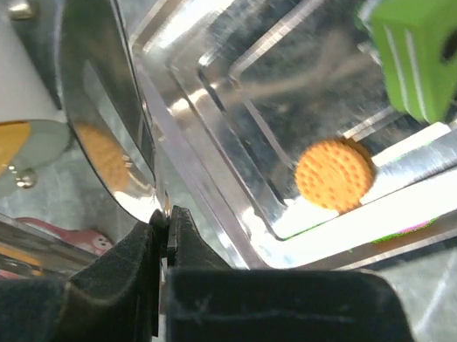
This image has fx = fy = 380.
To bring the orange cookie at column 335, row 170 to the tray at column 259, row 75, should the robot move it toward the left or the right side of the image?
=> left
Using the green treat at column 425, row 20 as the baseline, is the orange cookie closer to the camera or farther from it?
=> farther
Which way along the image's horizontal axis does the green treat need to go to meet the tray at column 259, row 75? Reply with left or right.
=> left
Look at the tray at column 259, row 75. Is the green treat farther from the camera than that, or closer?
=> closer
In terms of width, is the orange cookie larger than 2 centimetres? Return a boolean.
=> true
